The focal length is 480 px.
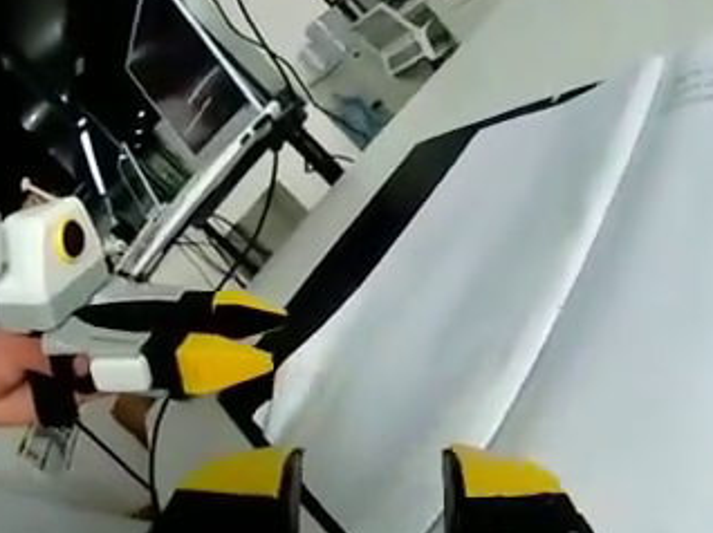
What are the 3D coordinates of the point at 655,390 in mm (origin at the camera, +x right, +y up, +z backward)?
(85, -36, -112)

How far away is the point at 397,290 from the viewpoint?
0.939 ft

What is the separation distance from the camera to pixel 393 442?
0.615 ft

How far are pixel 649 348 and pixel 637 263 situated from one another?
0.04m

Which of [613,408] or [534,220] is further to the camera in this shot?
[534,220]

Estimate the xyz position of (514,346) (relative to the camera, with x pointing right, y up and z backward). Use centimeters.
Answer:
(6.1, -3.1, -17.3)

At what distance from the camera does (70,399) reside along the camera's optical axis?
256mm

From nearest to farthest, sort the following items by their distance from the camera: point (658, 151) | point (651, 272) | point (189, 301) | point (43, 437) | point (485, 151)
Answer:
point (651, 272), point (658, 151), point (189, 301), point (485, 151), point (43, 437)

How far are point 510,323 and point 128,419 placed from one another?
0.78m

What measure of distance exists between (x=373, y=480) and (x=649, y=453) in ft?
0.36

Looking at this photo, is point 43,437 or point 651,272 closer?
point 651,272

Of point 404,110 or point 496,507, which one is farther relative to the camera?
point 404,110

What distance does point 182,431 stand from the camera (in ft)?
1.25

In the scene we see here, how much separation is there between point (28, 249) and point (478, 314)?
0.24m

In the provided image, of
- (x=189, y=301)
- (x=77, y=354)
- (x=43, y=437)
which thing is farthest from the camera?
(x=43, y=437)

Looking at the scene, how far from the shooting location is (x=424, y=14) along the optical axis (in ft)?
9.62

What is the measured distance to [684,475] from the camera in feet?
0.29

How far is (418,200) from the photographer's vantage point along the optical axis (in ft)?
1.22

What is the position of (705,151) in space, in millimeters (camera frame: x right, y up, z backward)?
(143, 46, -152)

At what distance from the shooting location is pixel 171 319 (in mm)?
275

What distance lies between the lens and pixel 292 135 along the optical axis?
0.67 m

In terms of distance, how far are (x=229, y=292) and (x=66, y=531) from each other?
202 millimetres

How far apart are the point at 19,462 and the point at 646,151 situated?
0.75 metres
